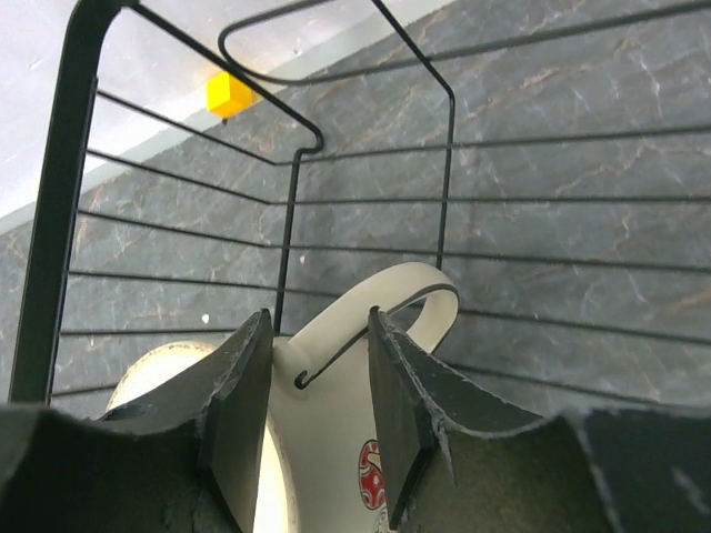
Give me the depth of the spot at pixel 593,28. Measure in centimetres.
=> around 23 centimetres
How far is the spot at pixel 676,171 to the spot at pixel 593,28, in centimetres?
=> around 8 centimetres
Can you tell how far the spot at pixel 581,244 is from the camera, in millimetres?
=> around 225 millimetres
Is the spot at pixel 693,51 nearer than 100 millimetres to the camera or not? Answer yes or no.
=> no
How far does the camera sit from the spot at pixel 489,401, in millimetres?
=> around 80 millimetres
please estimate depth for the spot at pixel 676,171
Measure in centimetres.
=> around 21 centimetres
